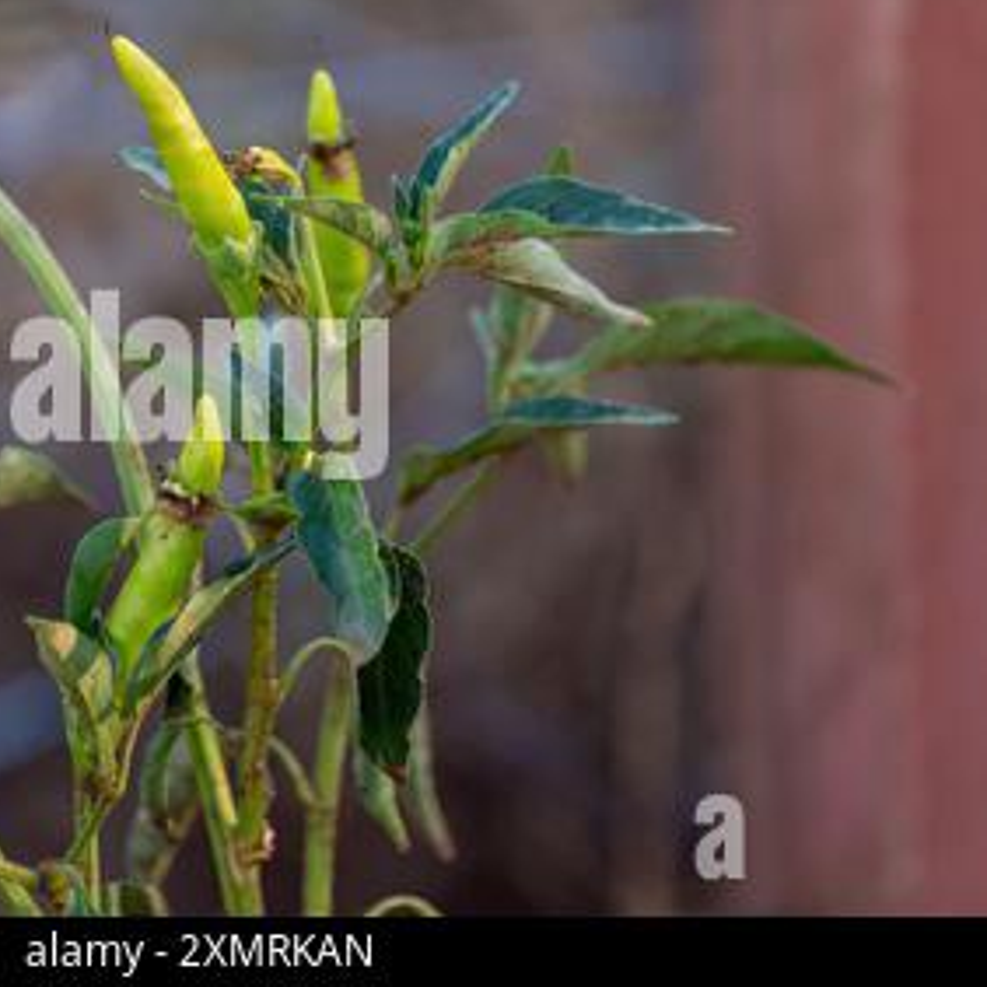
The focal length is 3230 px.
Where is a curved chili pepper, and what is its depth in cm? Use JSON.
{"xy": [194, 176], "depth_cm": 44.5}
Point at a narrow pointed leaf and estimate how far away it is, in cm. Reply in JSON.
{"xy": [715, 341], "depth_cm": 51.2}
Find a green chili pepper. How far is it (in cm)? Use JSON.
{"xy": [169, 540], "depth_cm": 44.1}
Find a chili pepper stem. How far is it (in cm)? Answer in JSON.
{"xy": [215, 796], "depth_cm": 47.7}
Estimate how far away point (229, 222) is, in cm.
44.7
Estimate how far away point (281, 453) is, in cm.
45.5
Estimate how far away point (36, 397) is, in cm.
51.2
